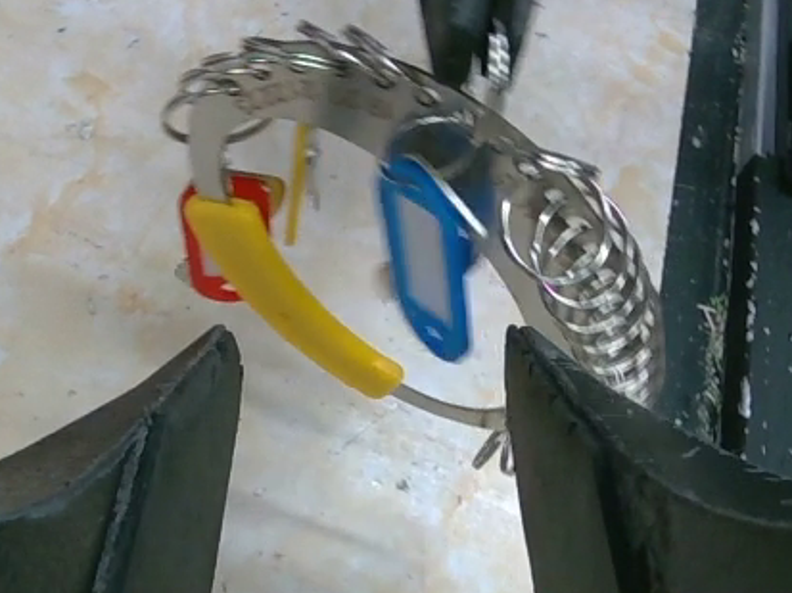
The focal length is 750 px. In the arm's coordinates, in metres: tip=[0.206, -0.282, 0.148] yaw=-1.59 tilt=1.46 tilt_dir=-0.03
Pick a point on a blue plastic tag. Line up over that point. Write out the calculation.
Blue plastic tag: pixel (424, 229)
Where the gripper would land: (327, 518)
Gap right in the picture ≈ 0.007 m
Gap up in the picture ≈ 0.014 m
Picture right, in the arm's axes = (cos(yaw), sin(yaw)) = (cos(-1.59), sin(-1.59)) = (-0.019, -1.000)
Picture up, in the arm's axes = (-sin(yaw), cos(yaw)) = (1.000, -0.019)
Move = gap right · picture right + gap up · picture up = 0.007 · (-0.019, -1.000) + 0.014 · (1.000, -0.019) = (0.014, -0.007) m
New position = tip + move = (0.206, -0.282) + (0.014, -0.007) = (0.220, -0.289) m
Distance to move = √(0.014² + (-0.007)²) = 0.016 m
Lined up to begin with (within 0.02 m)? 0.016 < 0.02, so yes
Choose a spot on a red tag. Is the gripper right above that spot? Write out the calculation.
Red tag: pixel (250, 187)
Where the gripper would land: (327, 518)
Gap right in the picture ≈ -0.029 m
Gap up in the picture ≈ 0.037 m
Picture right, in the arm's axes = (cos(yaw), sin(yaw)) = (cos(-1.59), sin(-1.59)) = (-0.019, -1.000)
Picture up, in the arm's axes = (-sin(yaw), cos(yaw)) = (1.000, -0.019)
Move = gap right · picture right + gap up · picture up = -0.029 · (-0.019, -1.000) + 0.037 · (1.000, -0.019) = (0.038, 0.028) m
New position = tip + move = (0.206, -0.282) + (0.038, 0.028) = (0.244, -0.254) m
Distance to move = √(0.038² + 0.028²) = 0.047 m
Lined up (within 0.02 m)? 0.047 ≥ 0.02, so no
